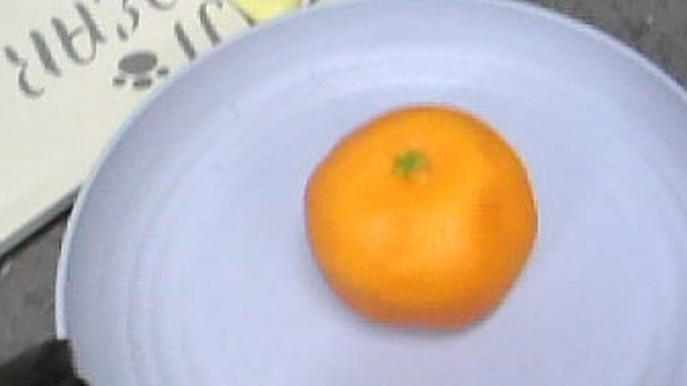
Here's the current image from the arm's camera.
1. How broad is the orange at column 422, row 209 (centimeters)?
7.0 centimeters.
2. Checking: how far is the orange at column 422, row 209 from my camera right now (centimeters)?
28.8 centimeters.
